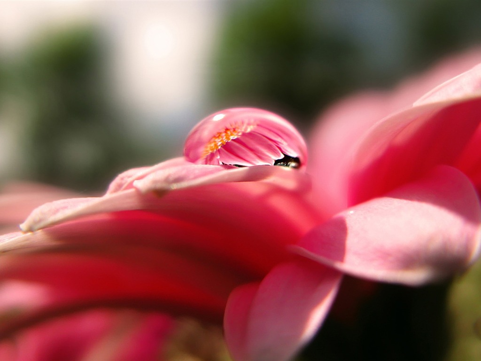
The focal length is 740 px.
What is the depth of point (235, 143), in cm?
4.2
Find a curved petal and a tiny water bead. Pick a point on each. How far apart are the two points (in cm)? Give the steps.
Curved petal: at (174, 182), depth ≈ 3.1 cm
Tiny water bead: at (246, 140), depth ≈ 4.3 cm
Gap in the image plane ≈ 0.4 cm
Depth gap = 4.3 - 3.1 = 1.2 cm
Straight-line distance = √(gap in the image plane² + depth gap²) = √(0.4² + 1.2²) = 1.3 cm
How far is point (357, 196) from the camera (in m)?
0.04
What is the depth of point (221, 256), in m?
0.04
